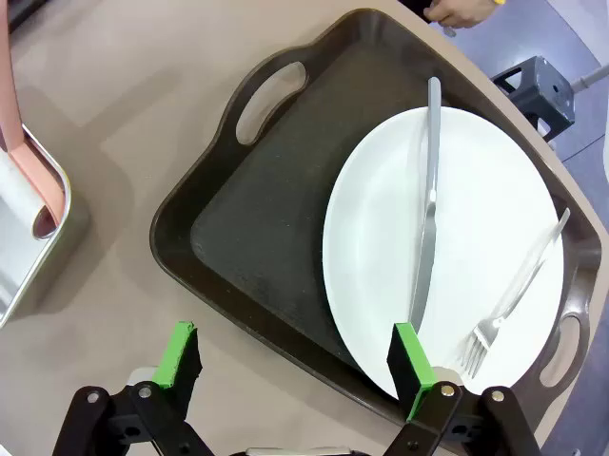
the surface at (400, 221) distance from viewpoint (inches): 10.1
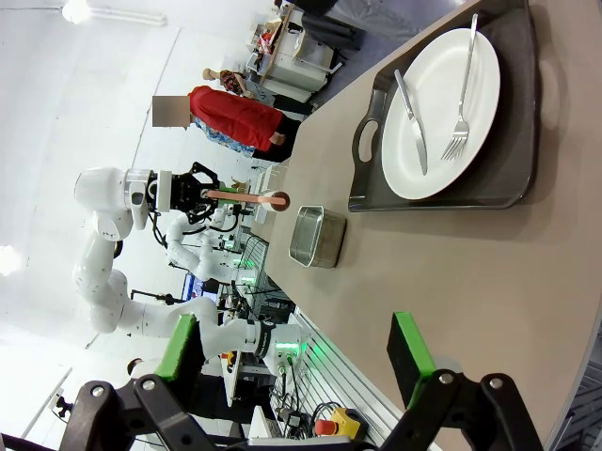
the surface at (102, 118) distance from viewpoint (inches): 164.3
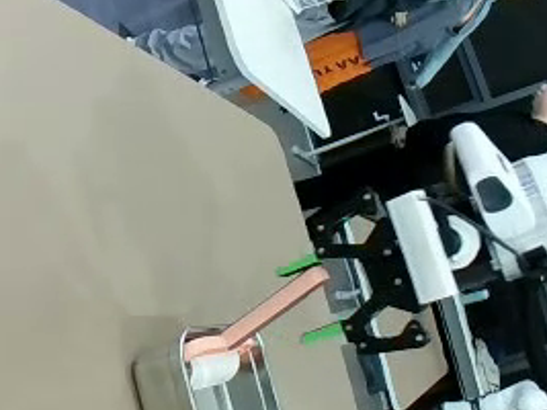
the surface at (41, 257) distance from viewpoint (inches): 21.2
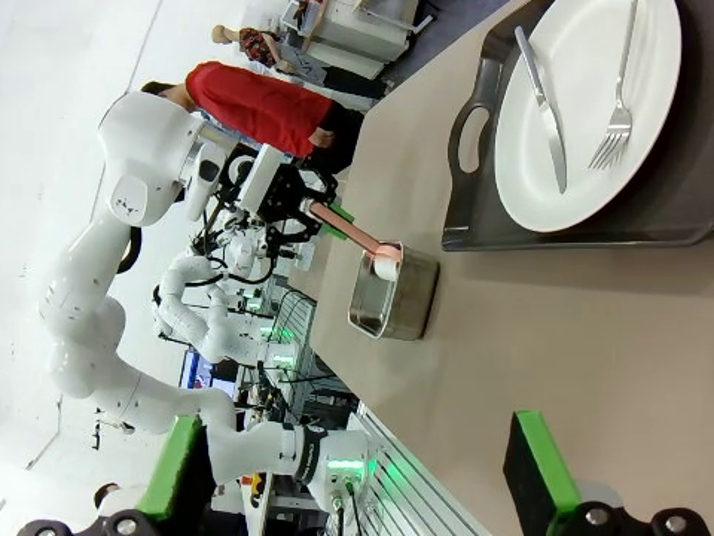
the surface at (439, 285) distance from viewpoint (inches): 26.3
